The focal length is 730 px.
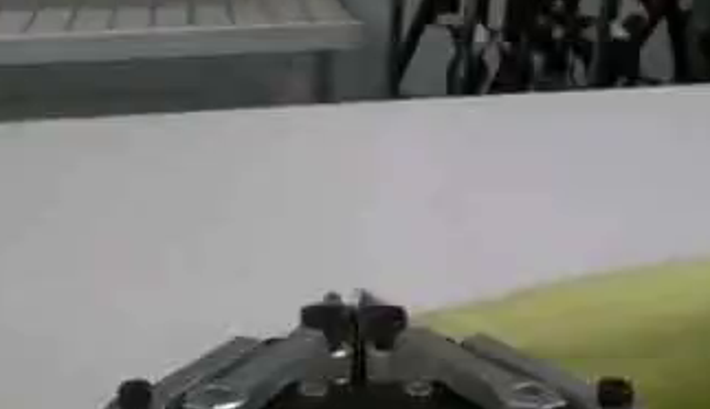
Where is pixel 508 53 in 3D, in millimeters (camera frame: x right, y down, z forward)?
(242, -240, 1153)

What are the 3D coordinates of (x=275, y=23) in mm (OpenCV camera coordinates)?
(-114, -259, 1013)

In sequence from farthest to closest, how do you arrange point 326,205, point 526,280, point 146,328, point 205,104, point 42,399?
point 205,104 > point 326,205 > point 526,280 > point 146,328 > point 42,399

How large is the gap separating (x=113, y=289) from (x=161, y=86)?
40.04 inches

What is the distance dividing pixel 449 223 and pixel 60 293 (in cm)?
22.7

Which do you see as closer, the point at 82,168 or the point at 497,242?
the point at 497,242

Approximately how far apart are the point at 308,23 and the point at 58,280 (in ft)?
2.321

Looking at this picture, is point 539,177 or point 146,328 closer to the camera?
point 146,328

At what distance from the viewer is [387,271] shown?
404 mm

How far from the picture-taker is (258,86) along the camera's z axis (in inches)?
54.08

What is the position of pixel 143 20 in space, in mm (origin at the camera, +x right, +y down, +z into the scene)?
(-308, -267, 1021)

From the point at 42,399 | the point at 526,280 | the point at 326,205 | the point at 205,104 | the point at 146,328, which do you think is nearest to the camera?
the point at 42,399

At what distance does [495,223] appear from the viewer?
454 mm

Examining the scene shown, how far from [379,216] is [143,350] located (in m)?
0.173

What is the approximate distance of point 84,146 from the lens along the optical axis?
52.3 cm

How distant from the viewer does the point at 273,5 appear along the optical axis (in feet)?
3.631

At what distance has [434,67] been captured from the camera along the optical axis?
1.483 meters

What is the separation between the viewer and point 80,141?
0.527 m

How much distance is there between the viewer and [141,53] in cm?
97.7

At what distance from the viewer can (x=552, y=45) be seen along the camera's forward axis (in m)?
1.283

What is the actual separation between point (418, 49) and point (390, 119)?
0.892m

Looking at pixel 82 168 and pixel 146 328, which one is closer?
pixel 146 328

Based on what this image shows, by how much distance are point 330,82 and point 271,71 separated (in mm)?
155
